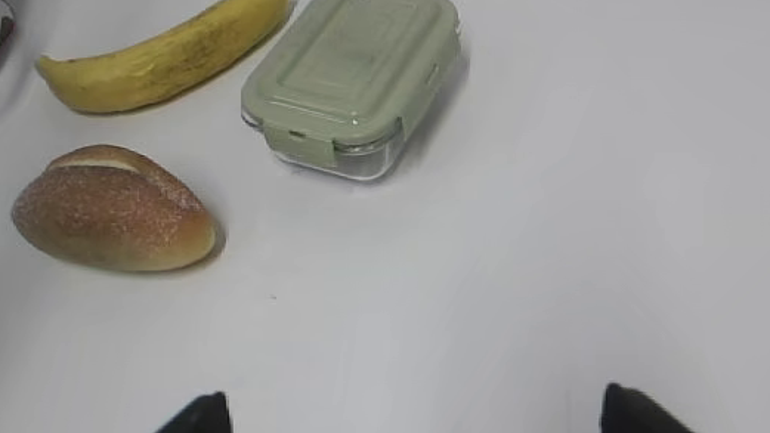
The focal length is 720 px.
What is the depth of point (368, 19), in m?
0.457
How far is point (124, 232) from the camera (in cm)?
39.0
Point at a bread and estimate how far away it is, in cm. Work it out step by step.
Location: (111, 207)
Endpoints: (104, 269), (133, 153)
Size in the image = √((133 - 104)² + (269 - 153)²) = 120 px
True size ≈ 6.8 cm
Depth = focal length × true size / size in the image = 720 × 6.8 / 120 = 40.8 cm
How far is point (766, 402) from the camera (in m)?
0.355
